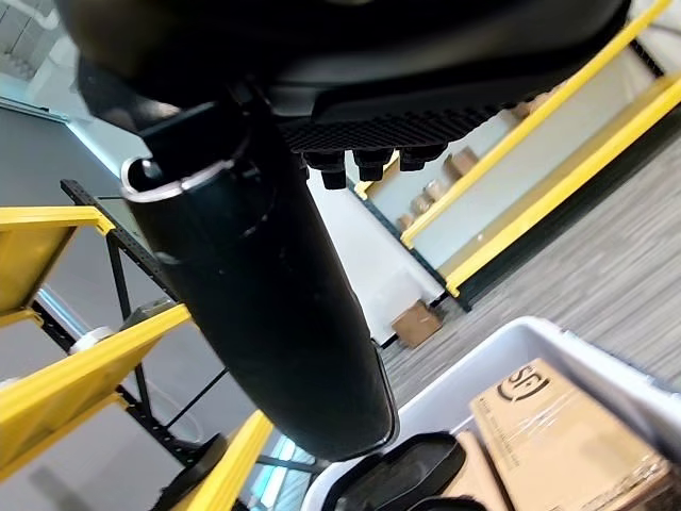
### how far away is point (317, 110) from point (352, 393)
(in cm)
Around 5.9 cm.

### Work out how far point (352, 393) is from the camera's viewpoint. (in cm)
Around 7.3 cm.

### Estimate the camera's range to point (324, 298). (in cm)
Around 6.1 cm.

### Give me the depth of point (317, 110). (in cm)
Around 5.7 cm.

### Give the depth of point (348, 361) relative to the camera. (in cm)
Around 6.9 cm.

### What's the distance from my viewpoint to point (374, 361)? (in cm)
Around 7.5 cm.

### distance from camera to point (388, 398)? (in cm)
Around 8.3 cm.

